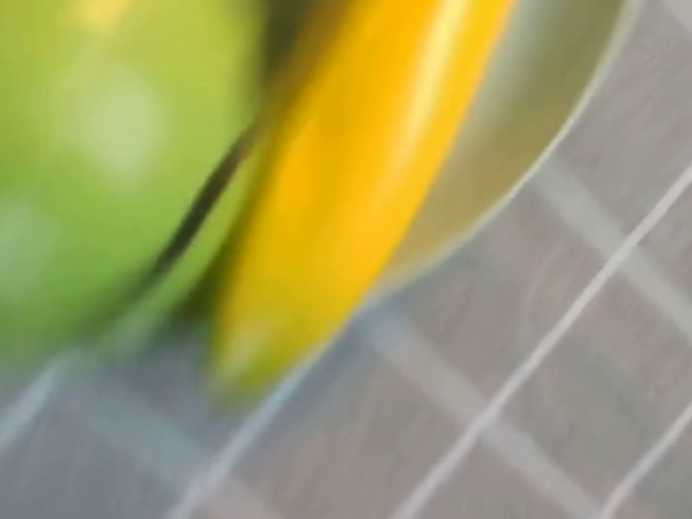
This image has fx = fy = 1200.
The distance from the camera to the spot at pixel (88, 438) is 265 millimeters.
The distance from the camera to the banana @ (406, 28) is 215 millimeters.
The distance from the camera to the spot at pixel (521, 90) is 260 millimeters.
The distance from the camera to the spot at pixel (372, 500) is 281 millimeters.
